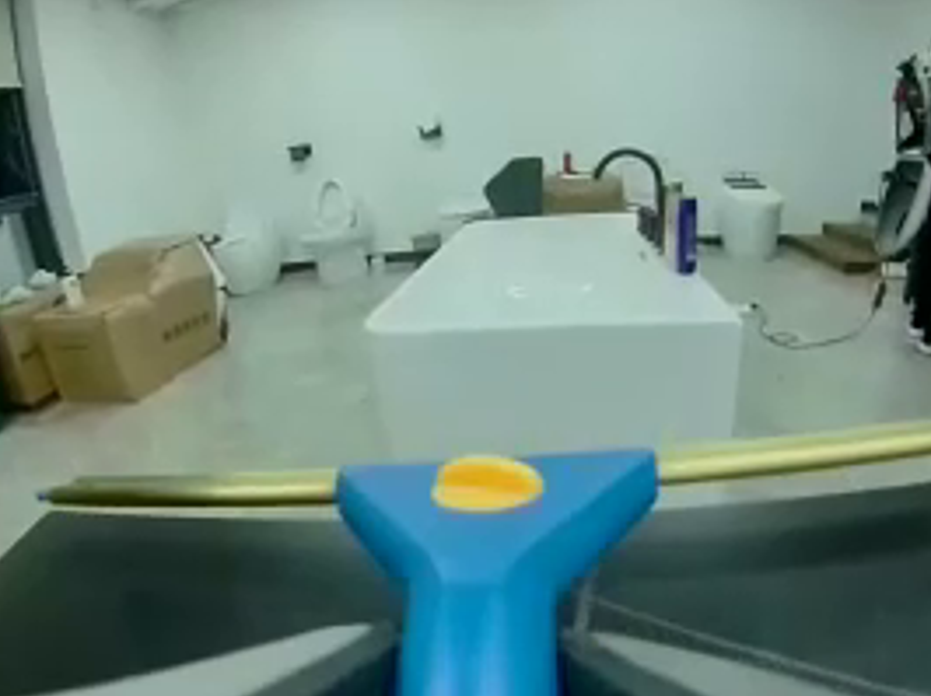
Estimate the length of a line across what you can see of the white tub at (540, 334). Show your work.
True size ~ 70.7 cm
Edge pixels: (373, 346), (739, 323)
Size in the image = sqrt((739 - 373)**2 + (346 - 323)**2) = 367 px
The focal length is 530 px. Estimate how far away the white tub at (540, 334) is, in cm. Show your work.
Distance from the camera = focal length * true size / size in the image = 530 * 70.7 / 367 = 102.1 cm
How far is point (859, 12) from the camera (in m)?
3.05
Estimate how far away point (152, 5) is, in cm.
316.0
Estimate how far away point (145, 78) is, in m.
3.41
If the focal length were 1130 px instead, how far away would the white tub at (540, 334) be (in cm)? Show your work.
Distance from the camera = focal length * true size / size in the image = 1130 * 70.7 / 367 = 217.7 cm
